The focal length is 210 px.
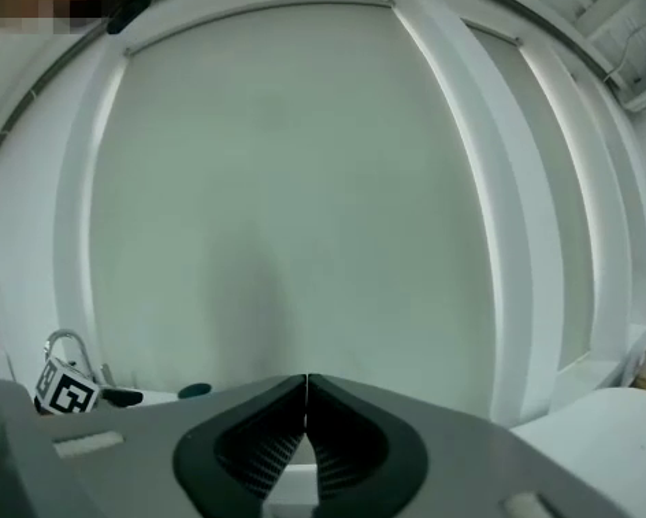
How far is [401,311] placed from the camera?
0.594 metres

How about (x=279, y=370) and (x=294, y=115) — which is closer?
(x=279, y=370)

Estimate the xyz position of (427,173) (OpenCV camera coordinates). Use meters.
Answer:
(0.351, -0.290, 0.642)

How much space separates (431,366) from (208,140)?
1067mm

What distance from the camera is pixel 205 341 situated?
55.9cm

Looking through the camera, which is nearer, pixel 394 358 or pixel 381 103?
pixel 394 358

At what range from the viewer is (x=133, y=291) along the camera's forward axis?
562mm

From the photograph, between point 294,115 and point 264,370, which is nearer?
point 264,370

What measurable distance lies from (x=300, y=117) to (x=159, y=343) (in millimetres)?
908

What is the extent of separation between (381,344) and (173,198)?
0.827 metres

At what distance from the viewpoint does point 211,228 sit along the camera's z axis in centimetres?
59.2

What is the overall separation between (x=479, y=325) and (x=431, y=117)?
0.771 meters

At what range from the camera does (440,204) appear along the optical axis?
0.633 m

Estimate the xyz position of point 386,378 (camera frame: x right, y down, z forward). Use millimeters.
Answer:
(202, 367, 570)

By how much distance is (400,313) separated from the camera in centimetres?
59.3

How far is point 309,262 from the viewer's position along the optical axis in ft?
1.954

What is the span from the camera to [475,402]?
0.567 meters

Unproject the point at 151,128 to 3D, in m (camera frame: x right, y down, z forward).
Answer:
(-0.685, -0.553, 0.619)

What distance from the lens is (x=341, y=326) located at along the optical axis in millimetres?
582

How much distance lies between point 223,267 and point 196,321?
0.195 m

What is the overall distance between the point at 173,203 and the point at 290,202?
406 mm
